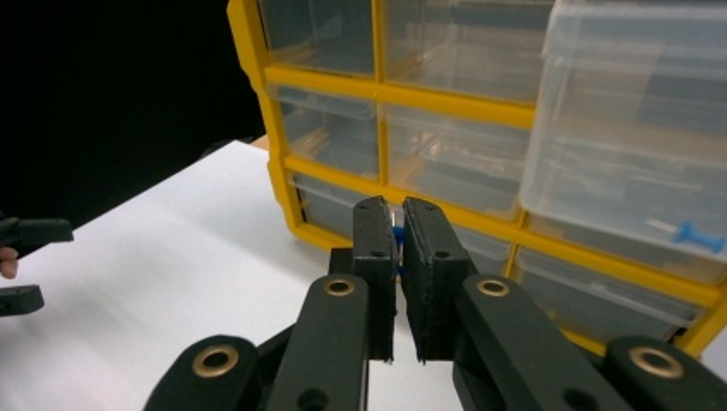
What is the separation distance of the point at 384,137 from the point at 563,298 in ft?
0.645

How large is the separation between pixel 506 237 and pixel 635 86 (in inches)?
5.19

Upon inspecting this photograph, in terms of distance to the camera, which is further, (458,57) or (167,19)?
(167,19)

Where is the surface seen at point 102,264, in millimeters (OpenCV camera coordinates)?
(-325, 74, 462)

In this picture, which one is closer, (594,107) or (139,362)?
(594,107)

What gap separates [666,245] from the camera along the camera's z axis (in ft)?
0.741

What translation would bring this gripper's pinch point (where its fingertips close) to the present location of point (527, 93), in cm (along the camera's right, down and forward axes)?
(9.1, -7.5, 11.3)

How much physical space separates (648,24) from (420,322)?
0.096 m

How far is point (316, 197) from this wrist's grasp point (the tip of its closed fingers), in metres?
0.310

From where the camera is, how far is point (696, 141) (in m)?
0.188

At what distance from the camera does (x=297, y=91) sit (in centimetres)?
32.8

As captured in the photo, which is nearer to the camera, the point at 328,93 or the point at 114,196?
the point at 328,93

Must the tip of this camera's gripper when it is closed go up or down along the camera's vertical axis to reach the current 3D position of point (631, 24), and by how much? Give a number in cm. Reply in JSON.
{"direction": "up", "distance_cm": 5.4}

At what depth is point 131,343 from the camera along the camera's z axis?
0.367 m

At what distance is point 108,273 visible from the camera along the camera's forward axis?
0.448 m

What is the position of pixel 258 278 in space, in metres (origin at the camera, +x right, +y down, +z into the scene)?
(-0.119, 0.083, 0.423)

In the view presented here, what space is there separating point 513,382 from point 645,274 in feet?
0.817

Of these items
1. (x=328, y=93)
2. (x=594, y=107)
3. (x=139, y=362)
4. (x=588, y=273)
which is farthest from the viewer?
(x=139, y=362)

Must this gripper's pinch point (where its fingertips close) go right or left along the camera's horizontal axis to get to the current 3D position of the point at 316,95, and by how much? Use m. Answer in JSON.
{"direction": "left", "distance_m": 0.048}

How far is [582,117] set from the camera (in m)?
0.210

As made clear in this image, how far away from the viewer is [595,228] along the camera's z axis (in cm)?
24.0

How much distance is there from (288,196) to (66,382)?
0.269 m

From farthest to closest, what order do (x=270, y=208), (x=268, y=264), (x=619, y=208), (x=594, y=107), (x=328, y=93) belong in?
(x=270, y=208)
(x=268, y=264)
(x=328, y=93)
(x=619, y=208)
(x=594, y=107)

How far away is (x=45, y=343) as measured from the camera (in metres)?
0.375

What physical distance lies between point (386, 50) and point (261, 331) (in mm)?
282

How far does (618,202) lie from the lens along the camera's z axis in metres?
0.223

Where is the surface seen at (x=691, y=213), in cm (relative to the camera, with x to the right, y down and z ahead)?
(18.4, 0.4, 20.7)
